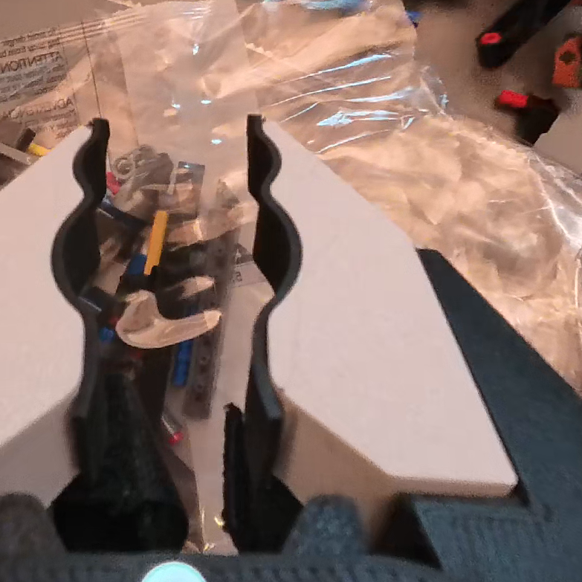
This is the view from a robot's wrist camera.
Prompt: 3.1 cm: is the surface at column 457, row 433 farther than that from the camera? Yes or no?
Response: yes

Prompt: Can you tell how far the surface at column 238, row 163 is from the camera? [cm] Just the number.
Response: 18.8

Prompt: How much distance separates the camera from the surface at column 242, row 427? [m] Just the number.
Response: 0.187

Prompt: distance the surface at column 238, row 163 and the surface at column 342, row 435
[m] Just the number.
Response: 0.131

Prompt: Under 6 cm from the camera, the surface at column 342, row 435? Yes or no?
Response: no

